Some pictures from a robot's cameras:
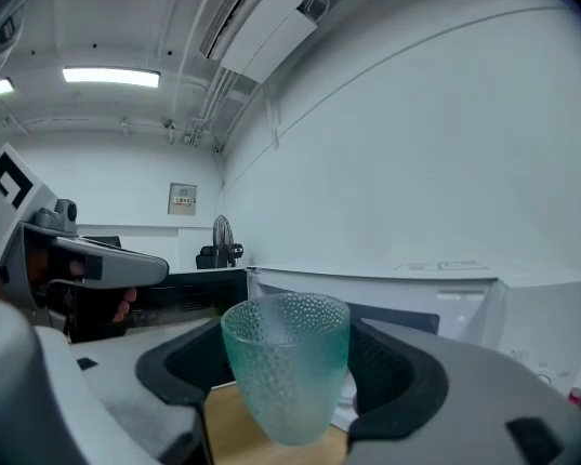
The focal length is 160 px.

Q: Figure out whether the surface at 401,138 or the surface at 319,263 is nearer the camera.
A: the surface at 401,138
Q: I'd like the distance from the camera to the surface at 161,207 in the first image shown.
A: 2.15 meters
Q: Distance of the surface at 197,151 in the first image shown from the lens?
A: 2.52 meters
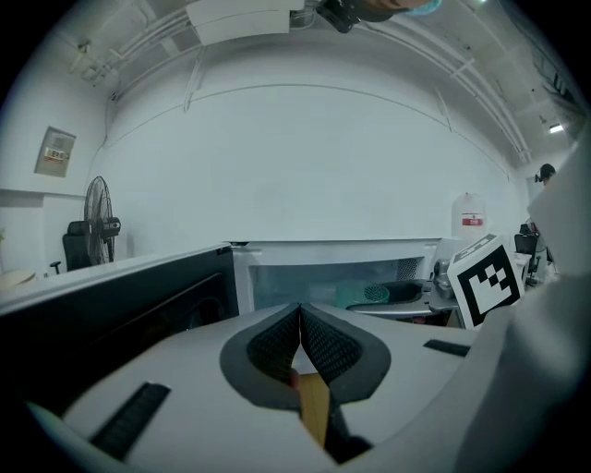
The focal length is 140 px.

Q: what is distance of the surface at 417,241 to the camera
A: 0.18 meters
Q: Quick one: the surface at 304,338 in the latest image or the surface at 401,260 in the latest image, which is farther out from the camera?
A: the surface at 401,260 in the latest image
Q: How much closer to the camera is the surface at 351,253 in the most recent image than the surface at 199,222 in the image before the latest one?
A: 2.32 meters
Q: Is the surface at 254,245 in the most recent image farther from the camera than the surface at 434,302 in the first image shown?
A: yep
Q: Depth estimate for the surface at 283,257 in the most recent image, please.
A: 0.16 meters
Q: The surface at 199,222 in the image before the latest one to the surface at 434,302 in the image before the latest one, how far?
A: 2.89 meters
